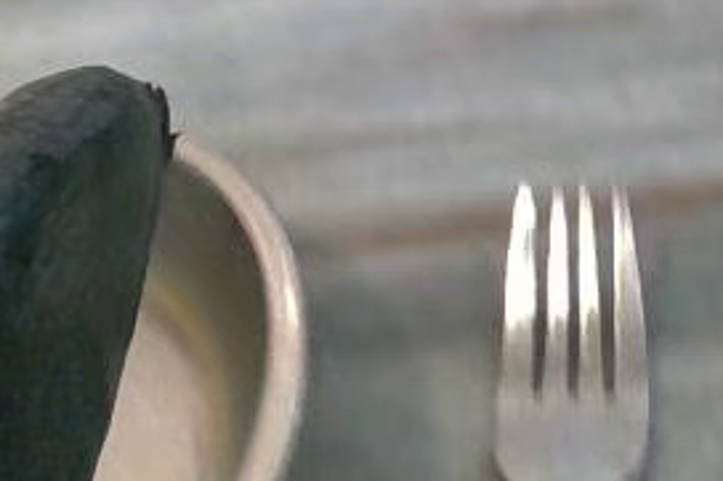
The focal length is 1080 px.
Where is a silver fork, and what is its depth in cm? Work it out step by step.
Position in the image: (572, 368)
Endpoints: (495, 450), (644, 450)
Apparent size = 644 - 495 = 149 px
Physical size ≈ 2.2 cm
Distance = focal length × physical size / apparent size = 1080 × 2.2 / 149 = 15.9 cm
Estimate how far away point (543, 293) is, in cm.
19.0
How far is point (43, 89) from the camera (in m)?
0.090
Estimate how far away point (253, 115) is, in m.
0.262
